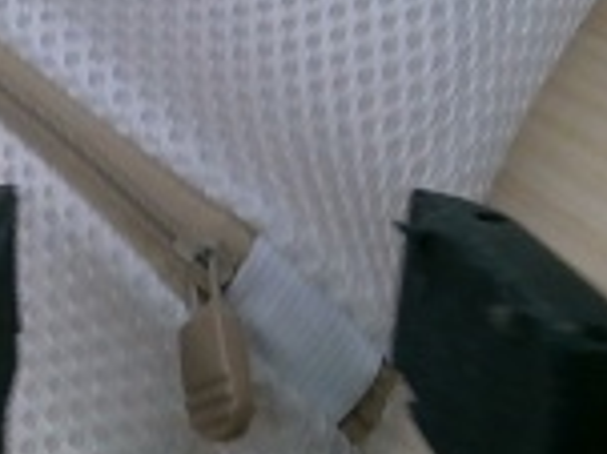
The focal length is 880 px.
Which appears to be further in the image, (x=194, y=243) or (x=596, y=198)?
(x=596, y=198)

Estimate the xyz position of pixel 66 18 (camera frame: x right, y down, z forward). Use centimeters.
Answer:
(-3.7, -3.3, 13.2)

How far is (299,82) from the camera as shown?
0.13m

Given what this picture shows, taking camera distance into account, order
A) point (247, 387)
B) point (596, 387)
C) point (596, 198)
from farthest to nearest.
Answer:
1. point (596, 198)
2. point (247, 387)
3. point (596, 387)

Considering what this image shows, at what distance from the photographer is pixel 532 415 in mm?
74

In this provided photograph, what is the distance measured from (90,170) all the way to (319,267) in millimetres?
36

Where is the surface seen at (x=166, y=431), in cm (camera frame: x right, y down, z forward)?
(-1.6, 2.4, 10.2)

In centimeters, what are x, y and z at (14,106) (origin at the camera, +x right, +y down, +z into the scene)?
(-4.5, -1.9, 12.9)

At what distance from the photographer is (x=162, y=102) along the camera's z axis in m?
0.12

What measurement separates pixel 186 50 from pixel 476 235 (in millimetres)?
60

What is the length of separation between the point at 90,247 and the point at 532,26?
74 mm

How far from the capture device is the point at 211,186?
11.2 centimetres

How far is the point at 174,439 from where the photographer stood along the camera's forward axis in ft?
0.33

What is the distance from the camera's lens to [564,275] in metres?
0.08

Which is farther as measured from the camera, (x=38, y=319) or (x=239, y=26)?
(x=239, y=26)

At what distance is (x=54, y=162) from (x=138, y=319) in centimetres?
3.0

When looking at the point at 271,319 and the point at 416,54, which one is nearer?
the point at 271,319

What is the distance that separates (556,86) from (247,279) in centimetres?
9.8

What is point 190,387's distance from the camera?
0.10 metres

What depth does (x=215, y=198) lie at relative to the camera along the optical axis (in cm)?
11.1

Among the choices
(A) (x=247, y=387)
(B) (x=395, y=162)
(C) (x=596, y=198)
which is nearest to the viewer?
(A) (x=247, y=387)

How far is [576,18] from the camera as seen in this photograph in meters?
0.15

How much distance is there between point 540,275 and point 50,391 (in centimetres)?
5.8
